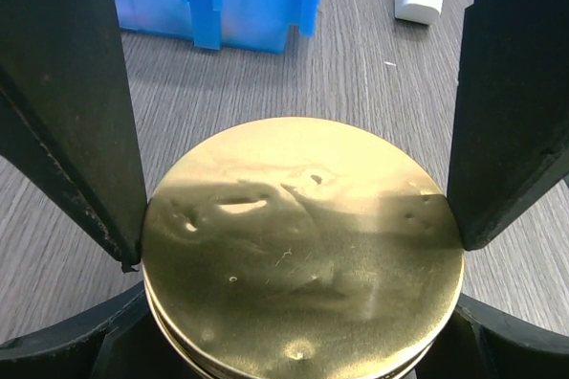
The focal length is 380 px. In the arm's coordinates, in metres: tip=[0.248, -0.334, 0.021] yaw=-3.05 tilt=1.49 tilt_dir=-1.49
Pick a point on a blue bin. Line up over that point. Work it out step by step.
Blue bin: at (236, 21)
Spot straight below the gripper: (298, 273)
Error right in the image ≈ -0.040 m
Error up in the image ≈ 0.165 m
Image right, in the arm's axes = (cos(yaw), sin(yaw)) = (cos(-3.05), sin(-3.05)) = (-0.996, -0.091)
Image up, in the arm's axes = (-sin(yaw), cos(yaw)) = (0.091, -0.996)
Move = error right × image right + error up × image up = -0.040 × (-0.996, -0.091) + 0.165 × (0.091, -0.996) = (0.055, -0.161) m
New position = tip + move = (0.248, -0.334) + (0.055, -0.161) = (0.303, -0.495) m
Length of the move = √(0.055² + (-0.161)²) = 0.170 m
Lined up before moving (within 0.02 m)? 0.170 ≥ 0.02, so no
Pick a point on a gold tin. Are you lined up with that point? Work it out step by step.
Gold tin: at (302, 251)
Spot straight below the gripper: (298, 273)
Error right in the image ≈ -0.003 m
Error up in the image ≈ -0.025 m, after correcting for the viewing angle (in raw pixels, the point is above the landing spot)
Image right, in the arm's axes = (cos(yaw), sin(yaw)) = (cos(-3.05), sin(-3.05)) = (-0.996, -0.091)
Image up, in the arm's axes = (-sin(yaw), cos(yaw)) = (0.091, -0.996)
Move = error right × image right + error up × image up = -0.003 × (-0.996, -0.091) + (-0.025) × (0.091, -0.996) = (0.001, 0.025) m
New position = tip + move = (0.248, -0.334) + (0.001, 0.025) = (0.249, -0.309) m
Length of the move = √(0.001² + 0.025²) = 0.025 m
Lined up (within 0.02 m)? 0.025 ≥ 0.02, so no
